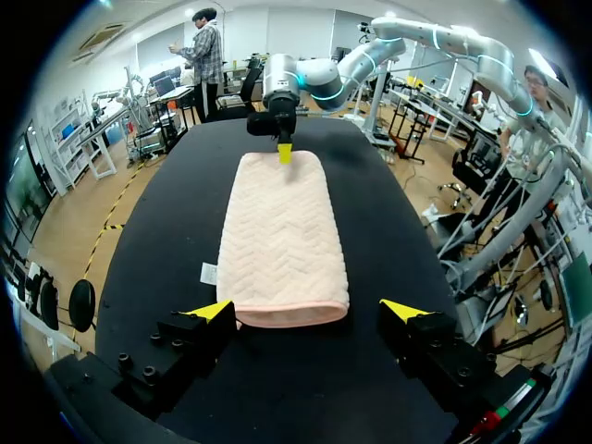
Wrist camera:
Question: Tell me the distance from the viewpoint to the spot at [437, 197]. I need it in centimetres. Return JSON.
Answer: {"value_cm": 161.1}

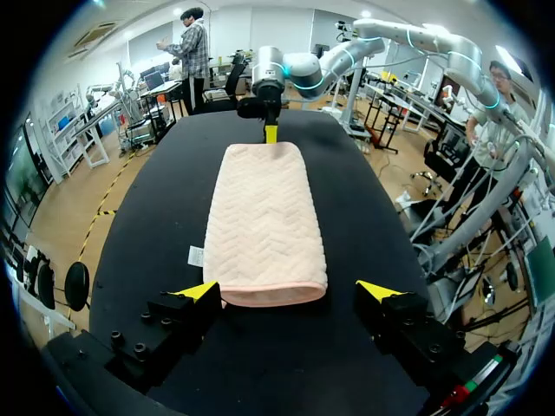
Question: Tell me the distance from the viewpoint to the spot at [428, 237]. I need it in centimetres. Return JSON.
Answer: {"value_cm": 90.6}

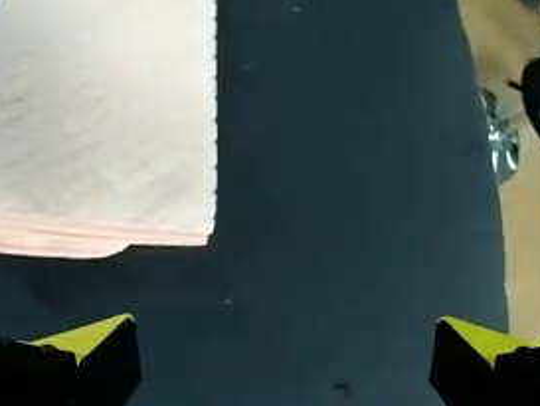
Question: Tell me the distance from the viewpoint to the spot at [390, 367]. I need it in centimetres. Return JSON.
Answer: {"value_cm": 32.7}

